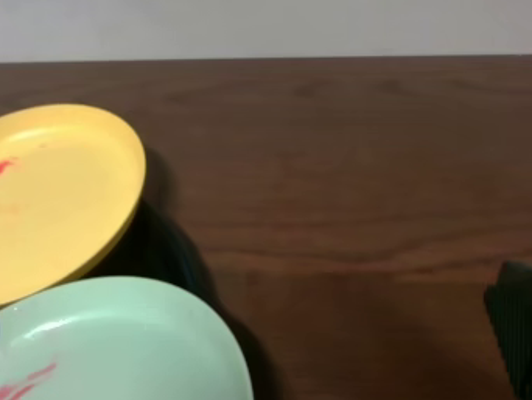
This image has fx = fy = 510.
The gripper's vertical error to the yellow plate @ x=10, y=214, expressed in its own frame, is 13.0cm down.
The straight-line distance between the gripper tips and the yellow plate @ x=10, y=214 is 29.9cm.
